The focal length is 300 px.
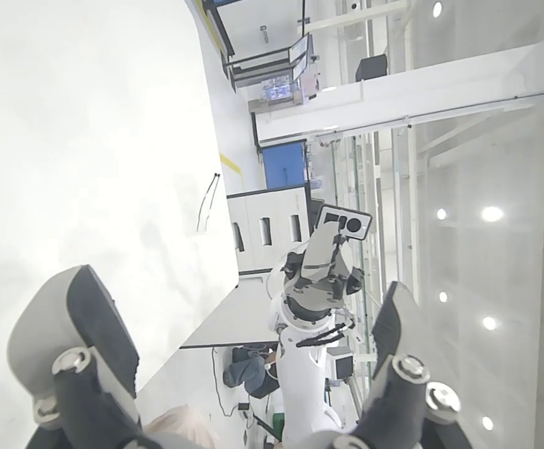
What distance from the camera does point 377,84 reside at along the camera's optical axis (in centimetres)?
395.3

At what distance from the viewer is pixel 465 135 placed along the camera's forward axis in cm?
393.1

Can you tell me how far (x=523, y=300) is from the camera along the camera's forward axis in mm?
3234

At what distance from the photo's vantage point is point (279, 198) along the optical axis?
119.2cm

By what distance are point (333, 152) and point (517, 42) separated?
2.279 m

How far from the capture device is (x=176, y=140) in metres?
0.451

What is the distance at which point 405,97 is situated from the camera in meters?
3.672

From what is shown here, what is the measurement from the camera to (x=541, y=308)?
3.077m

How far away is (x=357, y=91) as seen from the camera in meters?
4.101

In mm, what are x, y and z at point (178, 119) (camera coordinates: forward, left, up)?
(470, 150, 164)

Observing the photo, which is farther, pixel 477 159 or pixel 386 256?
pixel 386 256

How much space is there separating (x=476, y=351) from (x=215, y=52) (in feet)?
15.506

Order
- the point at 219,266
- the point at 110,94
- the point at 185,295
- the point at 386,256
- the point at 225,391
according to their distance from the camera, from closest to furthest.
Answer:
1. the point at 110,94
2. the point at 185,295
3. the point at 219,266
4. the point at 225,391
5. the point at 386,256

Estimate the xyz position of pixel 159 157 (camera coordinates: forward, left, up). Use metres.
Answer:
(0.380, 0.150, 0.087)

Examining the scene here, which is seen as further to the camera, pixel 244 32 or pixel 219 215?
pixel 244 32

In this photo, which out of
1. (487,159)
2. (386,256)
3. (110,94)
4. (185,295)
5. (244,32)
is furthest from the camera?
(386,256)

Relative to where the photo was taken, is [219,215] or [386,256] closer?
[219,215]

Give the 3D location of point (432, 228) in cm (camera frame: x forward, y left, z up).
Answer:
(445.7, -233.7, -9.2)

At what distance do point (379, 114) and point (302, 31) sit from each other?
4.529 ft

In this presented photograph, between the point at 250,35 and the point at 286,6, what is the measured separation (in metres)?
0.476

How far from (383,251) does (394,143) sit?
167.6 centimetres

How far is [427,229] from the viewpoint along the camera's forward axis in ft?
14.990

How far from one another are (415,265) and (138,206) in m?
5.209
